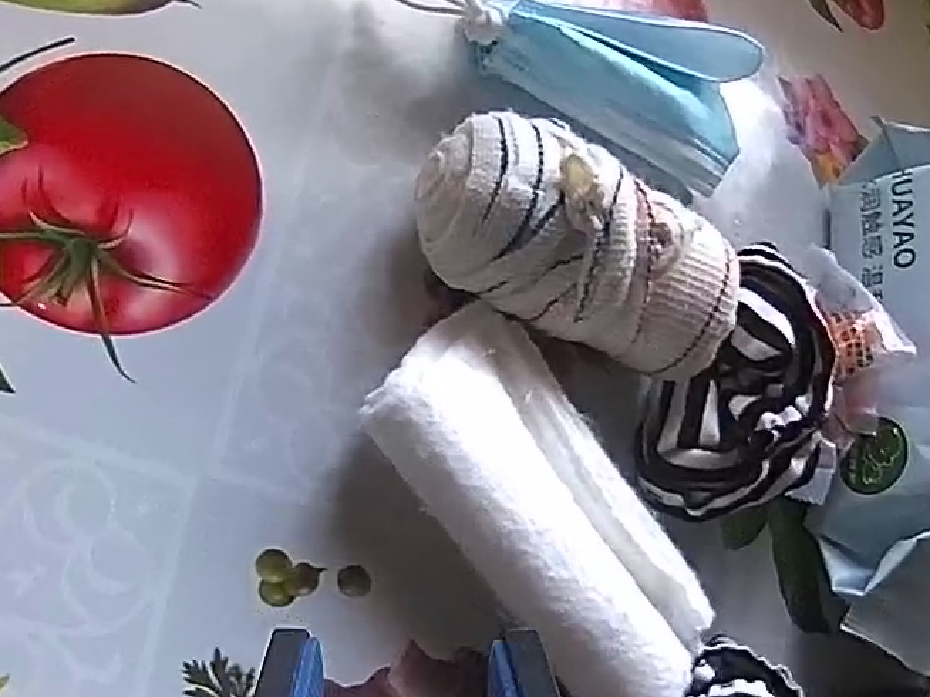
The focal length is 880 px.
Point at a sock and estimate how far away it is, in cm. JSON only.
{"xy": [532, 222], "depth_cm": 18.1}
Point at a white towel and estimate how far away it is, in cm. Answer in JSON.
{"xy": [477, 421], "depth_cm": 18.4}
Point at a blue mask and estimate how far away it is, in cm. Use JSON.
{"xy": [634, 81], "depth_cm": 21.5}
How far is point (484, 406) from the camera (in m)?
0.187
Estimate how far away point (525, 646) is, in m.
0.115
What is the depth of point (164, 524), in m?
0.176
